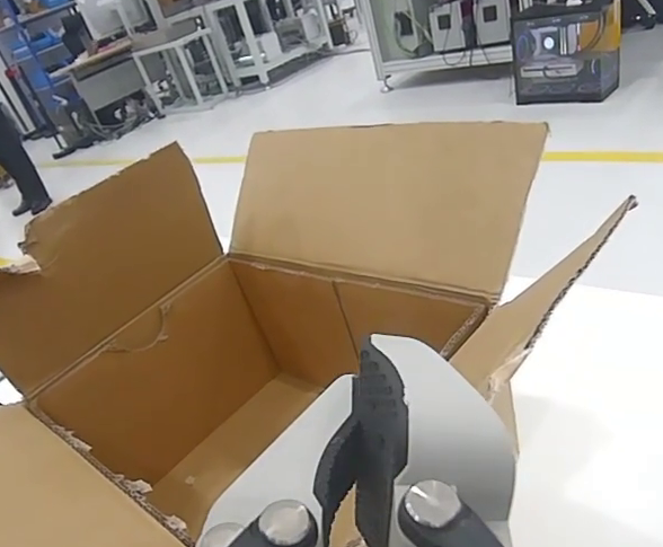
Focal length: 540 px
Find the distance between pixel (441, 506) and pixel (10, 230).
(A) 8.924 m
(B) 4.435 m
B
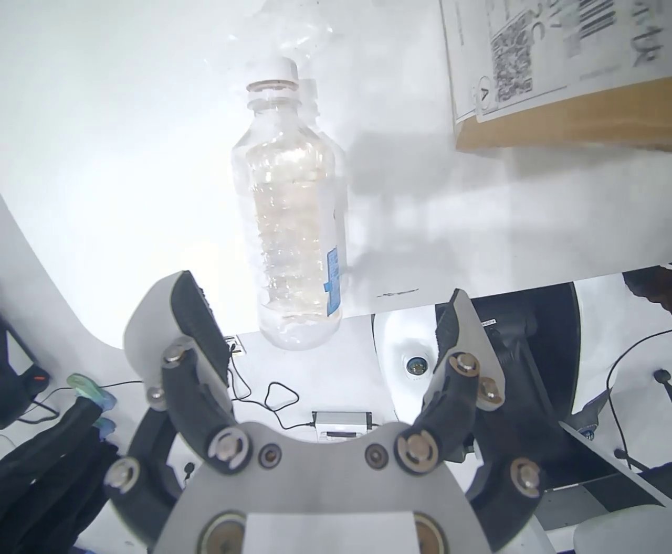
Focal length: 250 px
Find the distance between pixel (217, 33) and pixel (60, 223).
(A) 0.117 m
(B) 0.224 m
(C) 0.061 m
B
